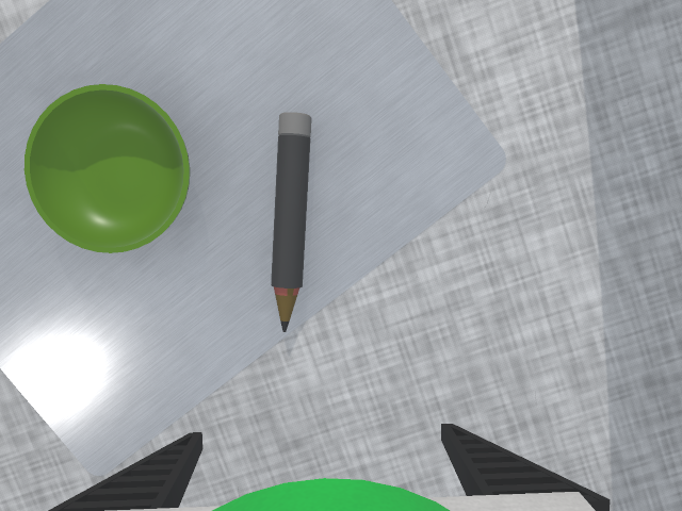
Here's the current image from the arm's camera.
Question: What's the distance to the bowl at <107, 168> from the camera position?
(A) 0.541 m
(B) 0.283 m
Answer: B

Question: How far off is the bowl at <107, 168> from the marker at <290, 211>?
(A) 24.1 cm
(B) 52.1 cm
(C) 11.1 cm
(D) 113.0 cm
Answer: C

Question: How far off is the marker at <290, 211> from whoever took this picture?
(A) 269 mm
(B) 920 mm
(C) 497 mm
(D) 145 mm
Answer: A

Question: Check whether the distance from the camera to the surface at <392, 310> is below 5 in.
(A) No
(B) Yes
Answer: A

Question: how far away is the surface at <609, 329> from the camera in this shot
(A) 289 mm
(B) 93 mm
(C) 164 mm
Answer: A

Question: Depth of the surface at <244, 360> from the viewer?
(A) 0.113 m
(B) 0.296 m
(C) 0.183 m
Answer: B

